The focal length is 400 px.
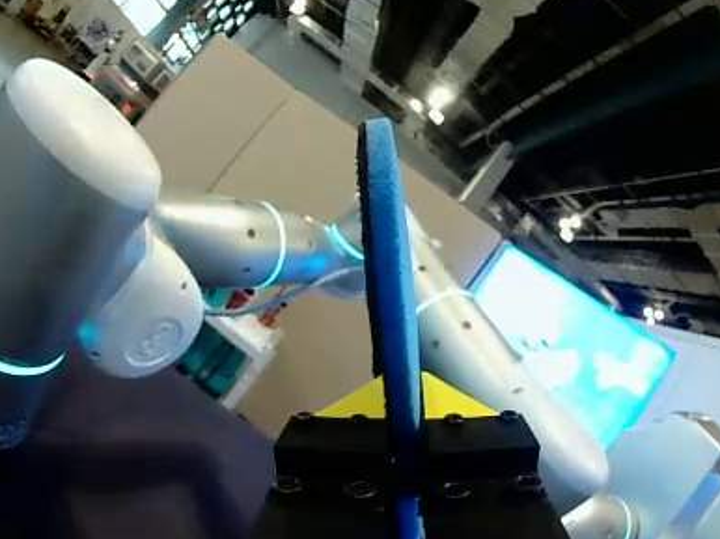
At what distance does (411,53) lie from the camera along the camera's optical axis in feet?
20.48

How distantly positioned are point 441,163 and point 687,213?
202.53 inches

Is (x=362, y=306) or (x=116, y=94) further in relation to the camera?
(x=116, y=94)

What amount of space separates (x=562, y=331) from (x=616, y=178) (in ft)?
17.55

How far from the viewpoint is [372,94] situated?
783.2 centimetres

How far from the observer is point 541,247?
8073 millimetres

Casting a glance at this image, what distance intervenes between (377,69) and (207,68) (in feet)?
19.41

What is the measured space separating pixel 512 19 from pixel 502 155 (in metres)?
3.09

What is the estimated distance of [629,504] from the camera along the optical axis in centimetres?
36.3

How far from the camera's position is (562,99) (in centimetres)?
499.4

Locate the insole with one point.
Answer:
(390, 252)

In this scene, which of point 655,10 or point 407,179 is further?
point 655,10

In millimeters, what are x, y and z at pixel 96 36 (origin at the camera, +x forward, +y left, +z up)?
(4239, 4214, 3303)

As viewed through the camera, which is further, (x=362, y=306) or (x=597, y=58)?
(x=597, y=58)

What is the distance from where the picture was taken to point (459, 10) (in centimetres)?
462.1

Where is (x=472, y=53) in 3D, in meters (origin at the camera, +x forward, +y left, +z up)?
(5.121, -1.643, 3.244)

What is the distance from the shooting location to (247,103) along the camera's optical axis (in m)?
2.27

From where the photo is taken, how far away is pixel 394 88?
753.2 cm
